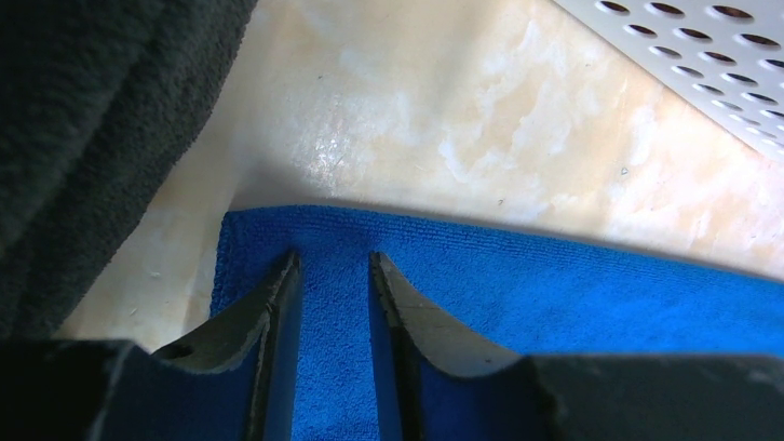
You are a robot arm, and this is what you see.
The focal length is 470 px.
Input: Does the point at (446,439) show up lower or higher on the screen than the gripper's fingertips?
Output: lower
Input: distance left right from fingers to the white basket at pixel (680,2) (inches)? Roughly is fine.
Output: right by 3 in
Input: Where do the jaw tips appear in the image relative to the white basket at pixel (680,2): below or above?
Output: below
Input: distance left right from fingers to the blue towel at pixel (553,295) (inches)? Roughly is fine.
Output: right by 4 in
